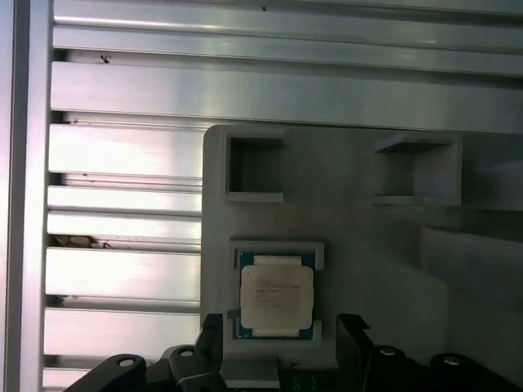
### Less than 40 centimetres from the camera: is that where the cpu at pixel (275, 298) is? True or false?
true

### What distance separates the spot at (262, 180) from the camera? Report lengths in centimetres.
20.3 centimetres

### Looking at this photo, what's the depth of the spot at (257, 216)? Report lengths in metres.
0.204 metres

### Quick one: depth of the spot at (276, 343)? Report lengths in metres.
0.196 metres

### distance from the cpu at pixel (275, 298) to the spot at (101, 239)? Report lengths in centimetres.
11.9 centimetres

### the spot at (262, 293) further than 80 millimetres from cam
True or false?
true

